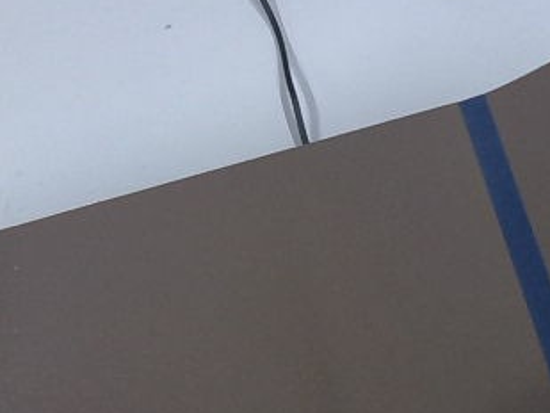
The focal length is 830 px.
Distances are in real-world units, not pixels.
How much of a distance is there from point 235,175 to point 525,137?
4.31 inches

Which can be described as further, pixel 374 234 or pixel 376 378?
pixel 374 234

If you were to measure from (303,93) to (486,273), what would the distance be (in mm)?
207

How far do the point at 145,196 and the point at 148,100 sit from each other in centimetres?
16.7

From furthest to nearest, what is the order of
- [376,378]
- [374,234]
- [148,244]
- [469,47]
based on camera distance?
[469,47]
[148,244]
[374,234]
[376,378]

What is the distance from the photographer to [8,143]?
0.49 meters

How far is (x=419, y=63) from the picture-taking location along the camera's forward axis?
0.45 m

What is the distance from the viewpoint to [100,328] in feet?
1.00

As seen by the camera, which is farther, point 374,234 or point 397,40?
point 397,40

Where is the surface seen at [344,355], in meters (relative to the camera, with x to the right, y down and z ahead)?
(0.023, 0.050, 0.278)

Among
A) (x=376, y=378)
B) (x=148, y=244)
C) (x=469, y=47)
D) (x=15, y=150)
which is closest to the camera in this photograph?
(x=376, y=378)

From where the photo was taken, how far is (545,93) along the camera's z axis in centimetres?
30.1

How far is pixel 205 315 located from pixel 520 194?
0.12 m

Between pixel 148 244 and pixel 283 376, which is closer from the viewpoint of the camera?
pixel 283 376

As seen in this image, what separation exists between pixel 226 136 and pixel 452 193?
0.19m

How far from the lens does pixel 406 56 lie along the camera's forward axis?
1.483 ft

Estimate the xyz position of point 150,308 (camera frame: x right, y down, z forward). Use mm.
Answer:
(-44, 37, 305)

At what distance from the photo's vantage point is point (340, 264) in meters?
0.29

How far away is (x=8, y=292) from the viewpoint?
32.2 centimetres

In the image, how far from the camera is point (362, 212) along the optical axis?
0.984 feet

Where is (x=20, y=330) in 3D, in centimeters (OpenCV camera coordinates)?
(-9.2, 4.5, 31.4)

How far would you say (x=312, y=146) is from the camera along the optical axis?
31.7 cm

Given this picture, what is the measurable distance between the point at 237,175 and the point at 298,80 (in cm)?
15.6
